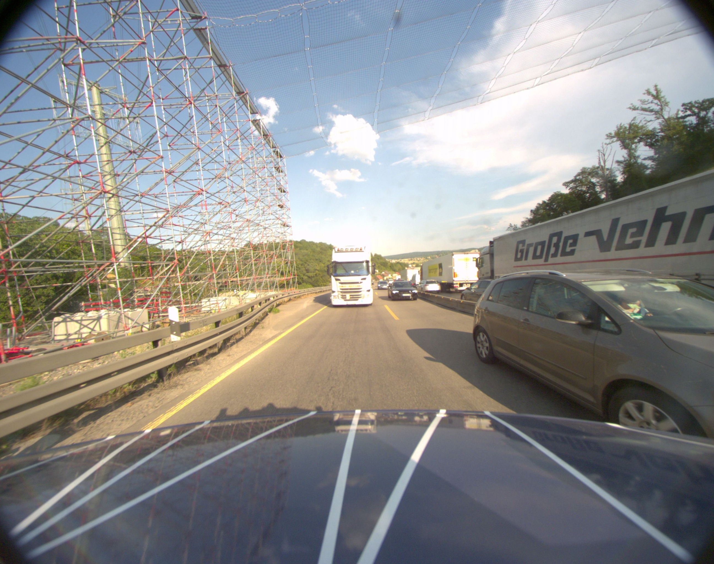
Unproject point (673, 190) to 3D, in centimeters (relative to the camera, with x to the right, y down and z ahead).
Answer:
(864, -259, 687)

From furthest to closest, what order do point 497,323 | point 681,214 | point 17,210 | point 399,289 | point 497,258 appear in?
point 399,289, point 497,258, point 17,210, point 681,214, point 497,323

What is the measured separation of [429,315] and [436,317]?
71 centimetres

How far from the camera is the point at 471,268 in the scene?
23.8 meters

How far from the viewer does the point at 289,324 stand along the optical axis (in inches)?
396

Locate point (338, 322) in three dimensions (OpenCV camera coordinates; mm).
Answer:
(-833, 1529, 10284)

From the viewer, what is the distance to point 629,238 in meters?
8.01

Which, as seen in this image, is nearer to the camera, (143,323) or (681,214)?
(681,214)

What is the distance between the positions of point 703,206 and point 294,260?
28650 millimetres

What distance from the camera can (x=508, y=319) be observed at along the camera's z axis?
3520 mm

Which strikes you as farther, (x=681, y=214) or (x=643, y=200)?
(x=643, y=200)

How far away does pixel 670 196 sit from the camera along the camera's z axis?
6942mm

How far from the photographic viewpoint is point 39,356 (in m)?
5.67

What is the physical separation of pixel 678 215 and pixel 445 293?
20.1 metres

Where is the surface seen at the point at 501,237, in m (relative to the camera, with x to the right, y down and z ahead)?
(8.75, -2.90, 15.33)

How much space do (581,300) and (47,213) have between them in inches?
575

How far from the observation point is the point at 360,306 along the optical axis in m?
16.1

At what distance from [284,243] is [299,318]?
62.5ft

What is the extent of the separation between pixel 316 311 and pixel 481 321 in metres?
10.7

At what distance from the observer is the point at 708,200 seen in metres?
6.16

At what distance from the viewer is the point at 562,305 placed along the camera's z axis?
405 centimetres

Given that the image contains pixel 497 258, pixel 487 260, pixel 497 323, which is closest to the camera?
pixel 497 323

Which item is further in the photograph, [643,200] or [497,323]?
[643,200]
